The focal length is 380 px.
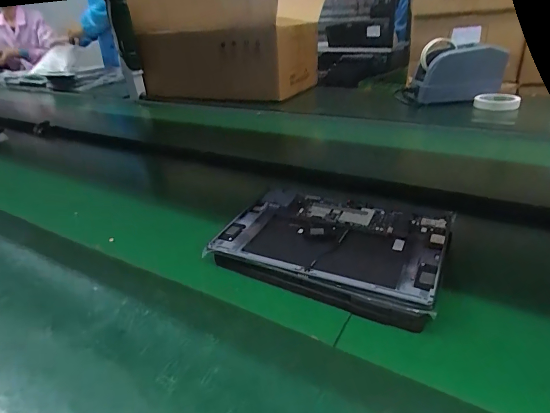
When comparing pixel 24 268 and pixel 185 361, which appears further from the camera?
pixel 24 268

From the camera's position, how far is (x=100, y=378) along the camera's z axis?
34.8 cm

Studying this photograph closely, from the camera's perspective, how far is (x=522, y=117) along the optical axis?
1104 mm

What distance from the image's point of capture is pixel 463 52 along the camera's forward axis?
0.917 meters

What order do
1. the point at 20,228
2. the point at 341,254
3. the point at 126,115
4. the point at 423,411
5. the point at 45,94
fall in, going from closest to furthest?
the point at 423,411 → the point at 341,254 → the point at 20,228 → the point at 126,115 → the point at 45,94

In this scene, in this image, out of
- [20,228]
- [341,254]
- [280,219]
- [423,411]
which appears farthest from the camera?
[20,228]

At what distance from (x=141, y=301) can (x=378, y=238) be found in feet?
0.916

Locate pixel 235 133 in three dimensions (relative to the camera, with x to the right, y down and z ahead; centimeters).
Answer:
(-9.8, -18.2, 95.4)

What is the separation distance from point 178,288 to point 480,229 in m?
0.401

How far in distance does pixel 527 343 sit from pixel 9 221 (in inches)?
27.82

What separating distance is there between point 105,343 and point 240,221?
8.16 inches

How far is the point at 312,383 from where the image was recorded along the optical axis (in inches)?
12.12

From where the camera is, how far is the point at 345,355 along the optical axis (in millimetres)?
327

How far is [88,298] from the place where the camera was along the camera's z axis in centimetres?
44.2

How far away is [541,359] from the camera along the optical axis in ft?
1.020

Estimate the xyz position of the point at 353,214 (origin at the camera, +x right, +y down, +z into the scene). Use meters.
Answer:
(0.102, 0.010, 0.494)

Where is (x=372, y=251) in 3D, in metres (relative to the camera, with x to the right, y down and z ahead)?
(0.110, 0.051, 0.429)

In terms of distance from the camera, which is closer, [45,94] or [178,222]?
[178,222]

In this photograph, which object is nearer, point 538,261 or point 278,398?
point 278,398

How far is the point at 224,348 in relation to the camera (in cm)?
34.7

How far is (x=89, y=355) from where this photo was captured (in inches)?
14.91

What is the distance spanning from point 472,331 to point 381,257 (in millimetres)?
115

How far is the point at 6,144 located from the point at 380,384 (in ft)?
3.846
